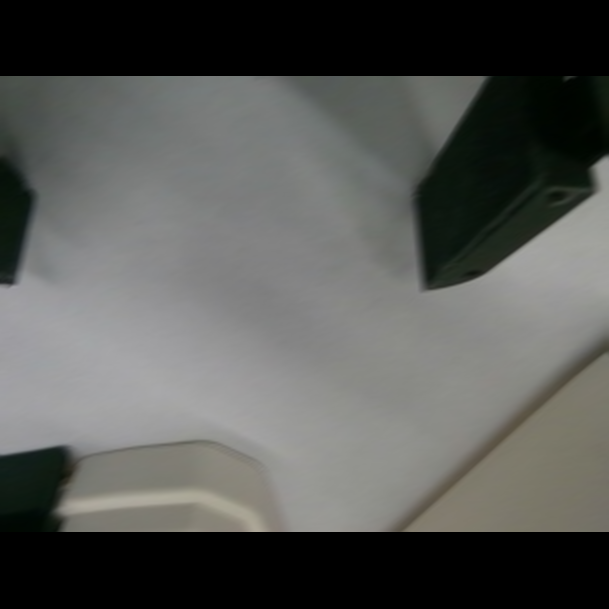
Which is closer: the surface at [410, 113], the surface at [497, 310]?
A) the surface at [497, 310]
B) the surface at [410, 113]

B) the surface at [410, 113]

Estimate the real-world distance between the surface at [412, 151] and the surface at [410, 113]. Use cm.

0.8 centimetres.

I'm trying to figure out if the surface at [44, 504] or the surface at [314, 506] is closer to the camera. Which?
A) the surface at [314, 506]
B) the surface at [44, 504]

B) the surface at [44, 504]

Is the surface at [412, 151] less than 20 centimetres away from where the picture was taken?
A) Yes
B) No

A) Yes

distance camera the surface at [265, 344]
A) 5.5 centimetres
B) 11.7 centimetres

B) 11.7 centimetres

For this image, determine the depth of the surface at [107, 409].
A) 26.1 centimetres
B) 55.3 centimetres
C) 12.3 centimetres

C) 12.3 centimetres

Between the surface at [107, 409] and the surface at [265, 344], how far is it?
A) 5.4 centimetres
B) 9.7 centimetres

A) 5.4 centimetres

